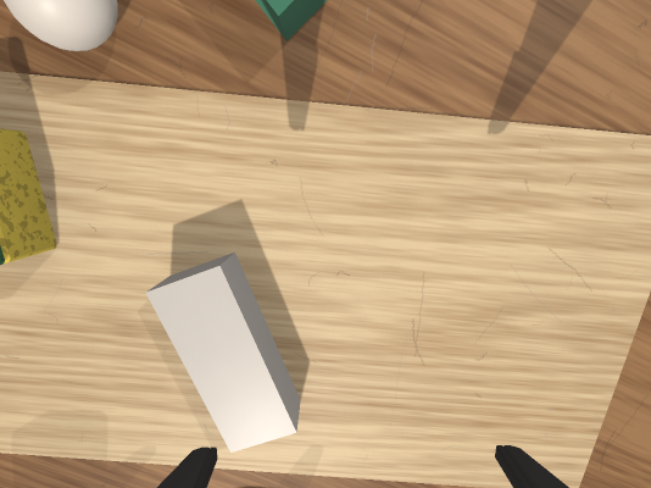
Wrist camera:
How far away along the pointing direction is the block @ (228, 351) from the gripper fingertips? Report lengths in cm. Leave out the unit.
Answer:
7.5
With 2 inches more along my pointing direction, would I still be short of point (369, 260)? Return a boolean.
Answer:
True
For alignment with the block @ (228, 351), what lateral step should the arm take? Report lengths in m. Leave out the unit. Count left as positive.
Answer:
0.057
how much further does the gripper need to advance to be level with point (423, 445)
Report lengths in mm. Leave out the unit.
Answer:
105
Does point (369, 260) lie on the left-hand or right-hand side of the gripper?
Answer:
right
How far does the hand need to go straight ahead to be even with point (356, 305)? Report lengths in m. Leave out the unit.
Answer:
0.104
